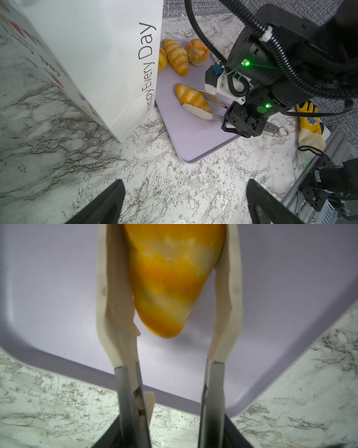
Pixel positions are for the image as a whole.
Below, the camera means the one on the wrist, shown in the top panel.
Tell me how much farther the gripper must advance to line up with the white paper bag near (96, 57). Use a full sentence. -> Along where the gripper points, the separation between its tips and the white paper bag near (96, 57) is 2.2 inches.
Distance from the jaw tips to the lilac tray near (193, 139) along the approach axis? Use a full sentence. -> The approach-axis offset between the TCP and the lilac tray near (193, 139) is 8.4 inches.
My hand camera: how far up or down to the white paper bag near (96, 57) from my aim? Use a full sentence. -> The vertical component of the white paper bag near (96, 57)'s offset from the gripper axis, in the wrist image, is 3.2 inches up.
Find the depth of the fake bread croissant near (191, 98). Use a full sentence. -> The range from the camera to the fake bread croissant near (191, 98) is 13.7 inches.
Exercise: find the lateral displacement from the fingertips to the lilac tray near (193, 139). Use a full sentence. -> The left/right displacement of the lilac tray near (193, 139) relative to the tool tip is 1.1 inches right.
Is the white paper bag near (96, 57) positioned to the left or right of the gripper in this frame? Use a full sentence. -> The side of the gripper that the white paper bag near (96, 57) is on is the left.
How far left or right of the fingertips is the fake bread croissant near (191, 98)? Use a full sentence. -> Seen from the wrist camera, the fake bread croissant near (191, 98) is offset from the fingertips by 1.0 inches right.
